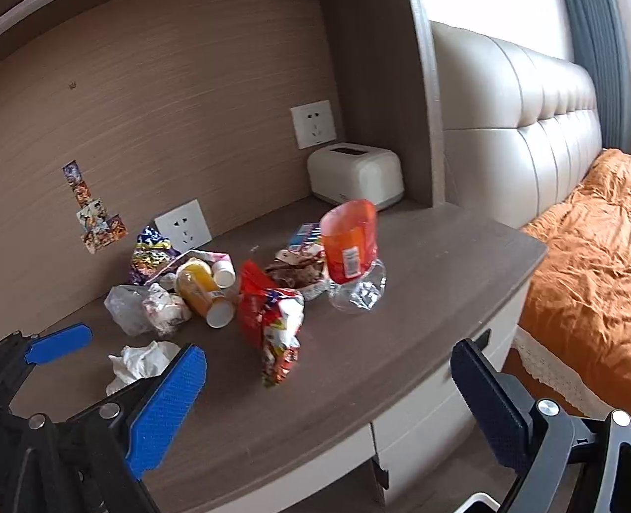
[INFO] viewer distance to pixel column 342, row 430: 8 in
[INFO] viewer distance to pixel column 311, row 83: 20 in
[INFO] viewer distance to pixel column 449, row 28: 20 in
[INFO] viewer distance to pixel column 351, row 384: 10 in
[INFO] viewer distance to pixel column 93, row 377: 12 in
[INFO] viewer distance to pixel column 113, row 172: 16 in
